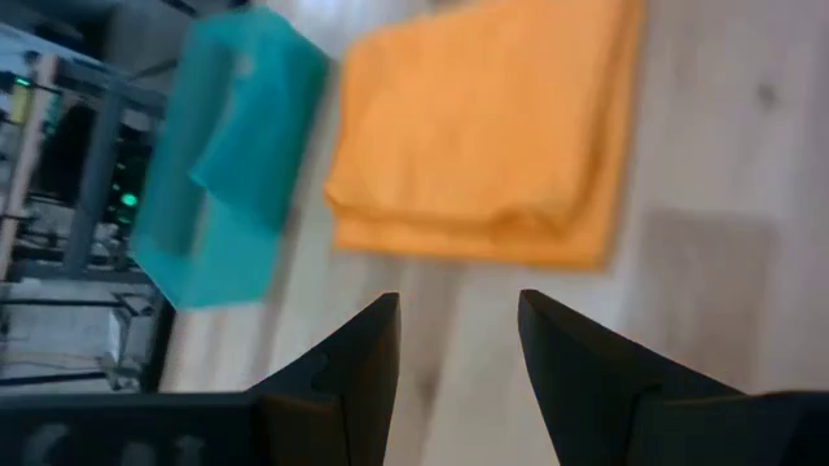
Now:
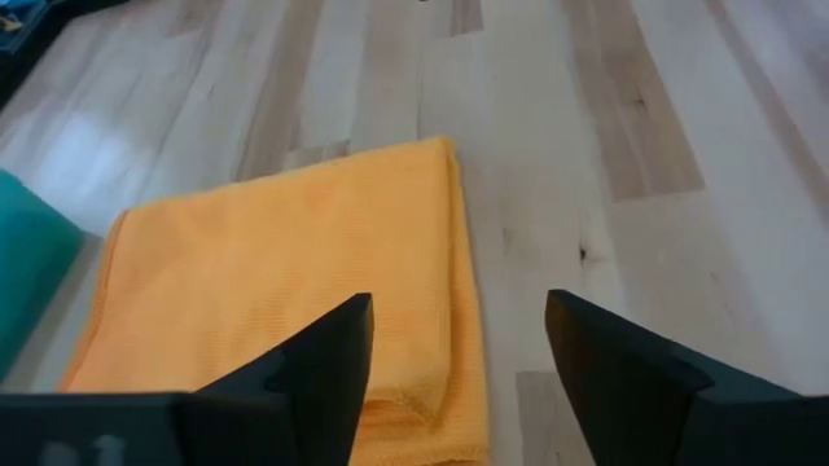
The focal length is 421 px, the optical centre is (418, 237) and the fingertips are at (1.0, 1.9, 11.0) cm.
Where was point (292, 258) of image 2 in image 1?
[470, 88]
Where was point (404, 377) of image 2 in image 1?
[539, 197]
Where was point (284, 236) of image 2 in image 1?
[465, 68]
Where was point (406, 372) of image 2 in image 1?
[541, 193]
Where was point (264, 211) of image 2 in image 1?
[452, 44]
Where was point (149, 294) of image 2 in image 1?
[371, 114]
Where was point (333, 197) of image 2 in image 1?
[508, 29]
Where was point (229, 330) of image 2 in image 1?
[423, 147]
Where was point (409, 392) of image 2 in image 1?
[540, 210]
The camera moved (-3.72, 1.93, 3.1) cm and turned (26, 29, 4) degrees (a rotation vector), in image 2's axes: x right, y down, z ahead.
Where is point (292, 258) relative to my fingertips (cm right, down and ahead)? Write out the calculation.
Match in image 1: (470, 88)
Lens distortion: small
With the camera's turn undone = (470, 88) rotated by (-26, -29, -4) degrees = (243, 290)
Shift in x = 243 - 292 = -49 px
Pixels from centre = 243 - 418 = -175 px
Depth = (focal length × move right - pixels from centre × move ahead) / shift = (421 × (-3.72) - (-175) × 3.1) / (-49) = (-1566.12 - (-542.5)) / (-49) = -1023.62 / (-49) = 20.9 cm
Right of the camera = (x - centre x) × depth / focal length = (292 - 418) × 20.9 / 421 = -6.3 cm
Down from the camera = (y - centre y) × depth / focal length = (258 - 237) × 20.9 / 421 = 1.0 cm
Offset = (right, down, depth) - fingertips = (-6.3, 1.0, 20.9) - (1.0, 1.9, 11.0) = (-7.3, -0.9, 9.9) cm
Between the fingers? no
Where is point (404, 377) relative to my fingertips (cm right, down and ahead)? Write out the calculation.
Match in image 1: (539, 197)
Lens distortion: small
With the camera's turn undone = (539, 197) rotated by (-26, -29, -4) degrees = (322, 398)
Shift in x = 322 - 404 = -82 px
Pixels from centre = 322 - 418 = -96 px
Depth = (focal length × move right - pixels from centre × move ahead) / shift = (421 × (-3.72) - (-96) × 3.1) / (-82) = (-1566.12 - (-297.6)) / (-82) = -1268.52 / (-82) = 15.5 cm
Right of the camera = (x - centre x) × depth / focal length = (404 - 418) × 15.5 / 421 = -0.5 cm
Down from the camera = (y - centre y) × depth / focal length = (377 - 237) × 15.5 / 421 = 5.2 cm
Offset = (right, down, depth) - fingertips = (-0.5, 5.2, 15.5) - (1.0, 1.9, 11.0) = (-1.5, 3.3, 4.5) cm
Between the fingers? no
